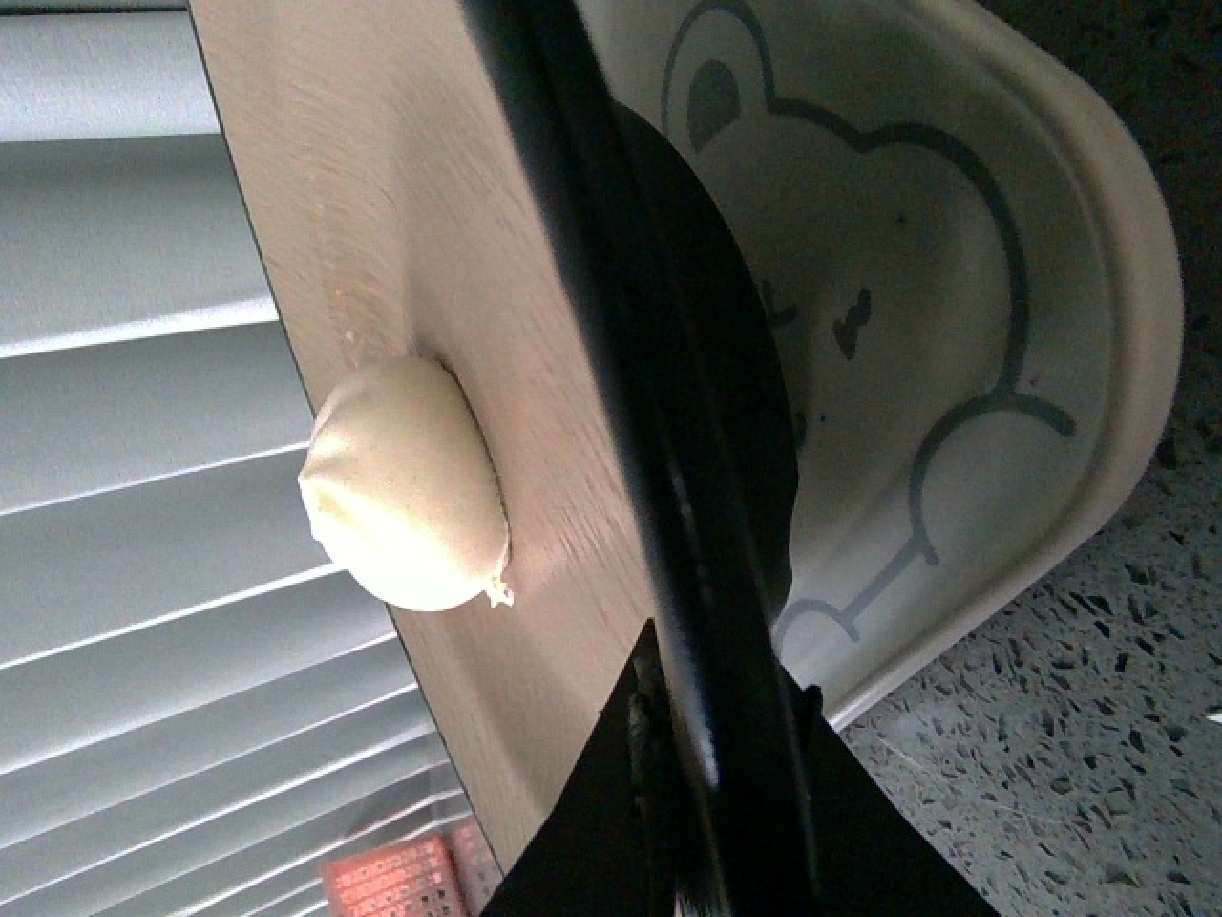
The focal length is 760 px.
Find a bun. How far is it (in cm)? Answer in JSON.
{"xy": [405, 486], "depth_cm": 16.4}
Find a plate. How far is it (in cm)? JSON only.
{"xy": [898, 287], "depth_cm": 9.7}
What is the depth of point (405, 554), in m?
0.166
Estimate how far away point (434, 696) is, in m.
0.260
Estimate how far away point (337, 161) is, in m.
0.197
